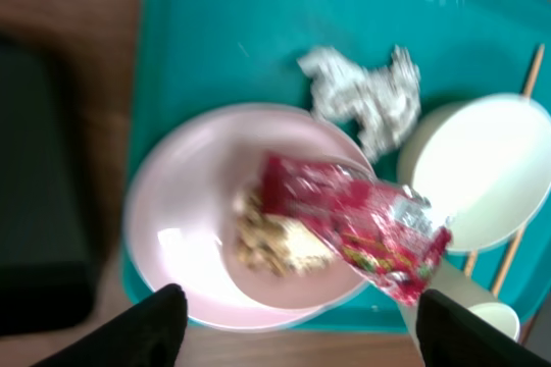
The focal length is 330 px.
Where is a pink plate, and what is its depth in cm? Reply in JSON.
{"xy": [203, 162], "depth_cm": 22.5}
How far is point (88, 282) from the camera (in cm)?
25.0
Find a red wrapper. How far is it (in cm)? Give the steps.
Position in the image: (370, 218)
Edges: (330, 247), (374, 179)
Size in the image = √((374 - 330)² + (247 - 179)²) = 81 px
Real size ≈ 5.0 cm
Depth = focal length × real size / size in the image = 330 × 5.0 / 81 = 20.4 cm
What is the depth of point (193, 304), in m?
0.259
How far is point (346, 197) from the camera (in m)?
0.203
